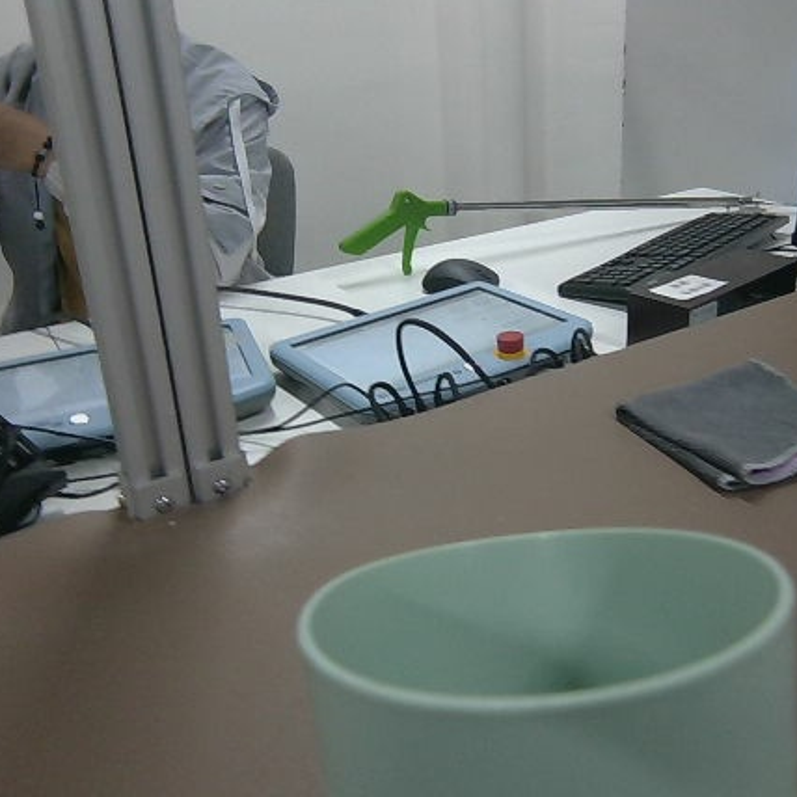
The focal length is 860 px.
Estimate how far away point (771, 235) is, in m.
1.294
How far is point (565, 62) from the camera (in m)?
2.332
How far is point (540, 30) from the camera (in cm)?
235.6
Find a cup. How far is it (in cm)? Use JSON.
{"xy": [565, 661], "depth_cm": 19.4}
